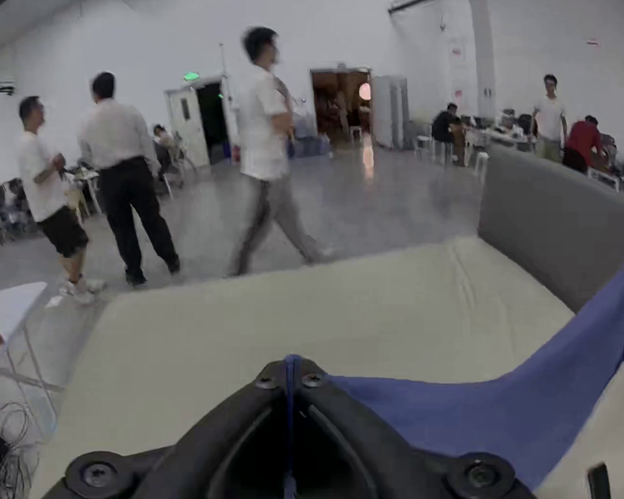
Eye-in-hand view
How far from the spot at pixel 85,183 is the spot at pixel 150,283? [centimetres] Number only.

326.1

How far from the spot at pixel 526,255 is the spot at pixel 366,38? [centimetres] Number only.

618.4

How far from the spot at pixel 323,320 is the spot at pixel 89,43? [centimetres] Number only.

767.5

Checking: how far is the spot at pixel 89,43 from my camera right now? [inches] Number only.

143.0

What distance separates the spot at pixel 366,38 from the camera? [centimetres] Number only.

495.1

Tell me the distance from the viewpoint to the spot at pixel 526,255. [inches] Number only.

42.5

